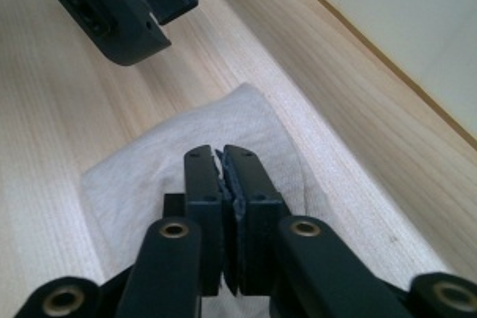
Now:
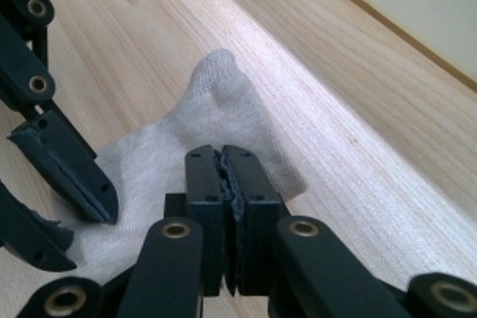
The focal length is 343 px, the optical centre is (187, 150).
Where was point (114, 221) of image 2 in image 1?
moved
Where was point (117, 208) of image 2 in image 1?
moved
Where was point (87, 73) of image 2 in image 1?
[111, 118]
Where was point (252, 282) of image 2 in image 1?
on the gripper
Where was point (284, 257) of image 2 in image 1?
on the gripper
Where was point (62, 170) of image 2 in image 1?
moved
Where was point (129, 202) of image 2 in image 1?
moved
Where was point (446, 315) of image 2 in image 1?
on the gripper
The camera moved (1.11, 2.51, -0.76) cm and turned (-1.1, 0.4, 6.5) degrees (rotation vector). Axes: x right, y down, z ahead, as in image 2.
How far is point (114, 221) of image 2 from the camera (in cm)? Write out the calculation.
In image 1: it moved, so can't triangulate
Depth: about 10.2 cm
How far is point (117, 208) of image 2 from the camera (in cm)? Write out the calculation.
In image 1: it moved, so can't triangulate
Depth: about 10.2 cm
